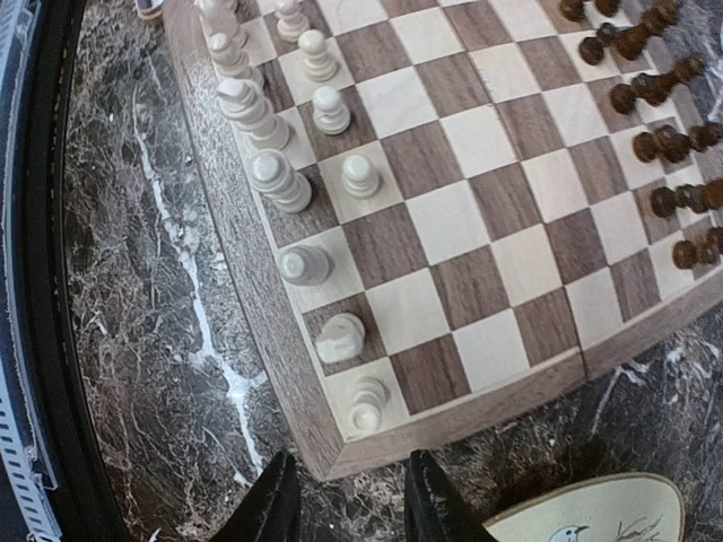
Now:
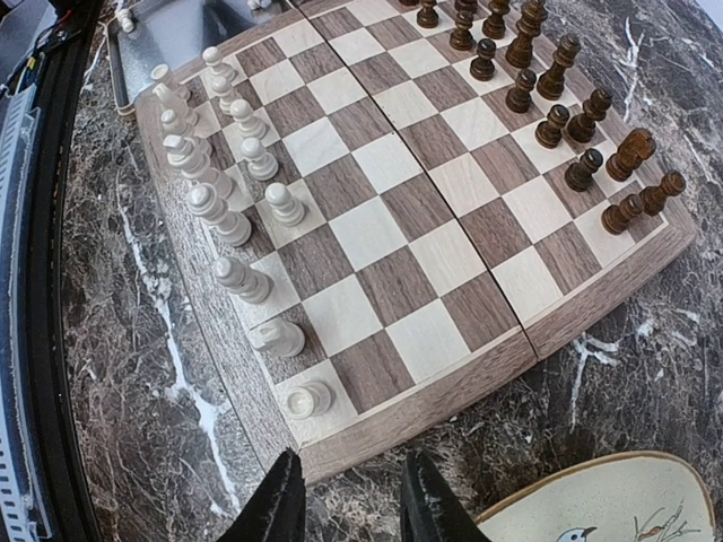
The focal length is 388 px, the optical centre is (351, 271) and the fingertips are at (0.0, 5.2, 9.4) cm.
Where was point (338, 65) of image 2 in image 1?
[429, 3]
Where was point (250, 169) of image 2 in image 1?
[315, 120]
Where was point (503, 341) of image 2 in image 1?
[561, 360]
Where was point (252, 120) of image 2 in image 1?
[324, 57]
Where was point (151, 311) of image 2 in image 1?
[175, 264]
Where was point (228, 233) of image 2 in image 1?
[287, 202]
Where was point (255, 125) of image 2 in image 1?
[326, 64]
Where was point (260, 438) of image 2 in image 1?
[302, 426]
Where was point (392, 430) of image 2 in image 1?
[440, 434]
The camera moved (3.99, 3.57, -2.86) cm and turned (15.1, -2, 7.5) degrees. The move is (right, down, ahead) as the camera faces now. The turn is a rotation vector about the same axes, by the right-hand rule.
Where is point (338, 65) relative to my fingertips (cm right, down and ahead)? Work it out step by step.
Same point in image 1: (429, 3)
Lens distortion: too large to triangulate
Depth by eye ≈ 22.4 cm
Right of the camera ≈ -0.8 cm
Down from the camera ≈ -13.2 cm
From the fingertips = (right, down, depth) − fingertips = (-0.8, -13.2, 22.4) − (0.0, 5.2, 9.4) = (-0.8, -18.4, 13.0) cm
Between the fingers? no
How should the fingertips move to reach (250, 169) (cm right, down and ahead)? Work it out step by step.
Same point in image 1: (315, 120)
Lens distortion: small
Without the rotation = (315, 120) rotated by (-15.1, 2, -7.5) degrees = (319, 234)
Shift in x = 319 − 250 = 69 px
Pixels from centre = 319 − 351 = -32 px
Depth = (focal length × move right − pixels from centre × move ahead) / shift = (388 × 3.99 − (-32) × (-2.86)) / 69 = (1548.12 − 91.52) / 69 = 1456.6 / 69 = 21.1 cm
Right of the camera ≈ -5.8 cm
Down from the camera ≈ -5.8 cm
From the fingertips = (right, down, depth) − fingertips = (-5.8, -5.8, 21.1) − (0.0, 5.2, 9.4) = (-5.8, -11.0, 11.7) cm
Between the fingers? no
